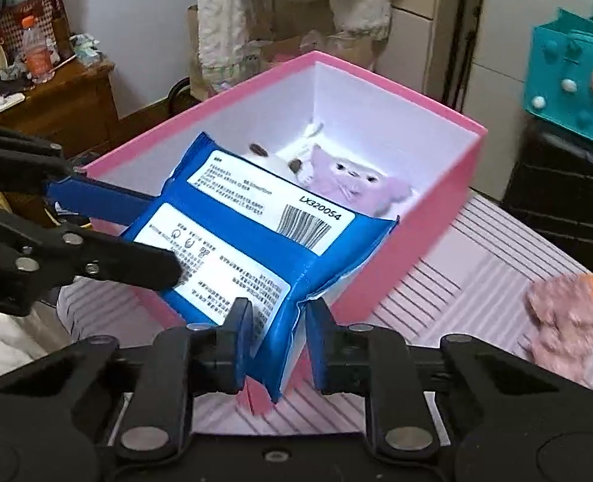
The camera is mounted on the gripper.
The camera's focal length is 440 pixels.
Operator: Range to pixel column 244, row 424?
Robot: 301 mm
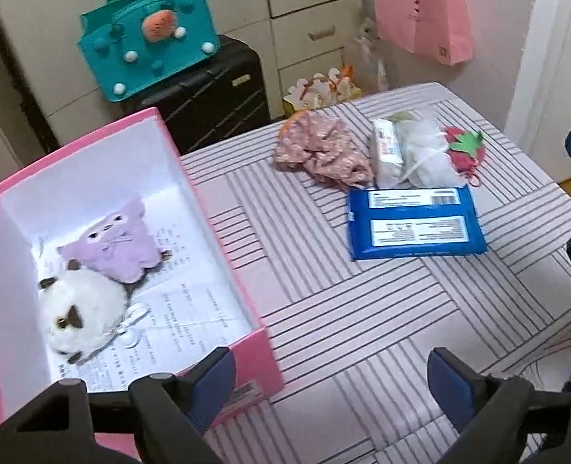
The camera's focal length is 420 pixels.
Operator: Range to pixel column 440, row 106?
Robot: 537 mm
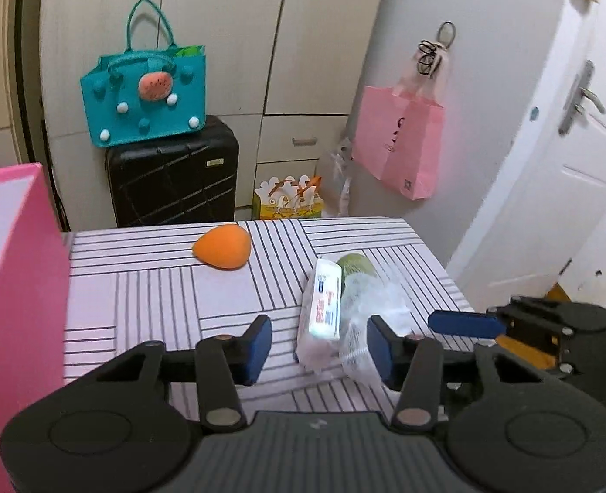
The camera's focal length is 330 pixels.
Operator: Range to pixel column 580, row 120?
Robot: 583 mm
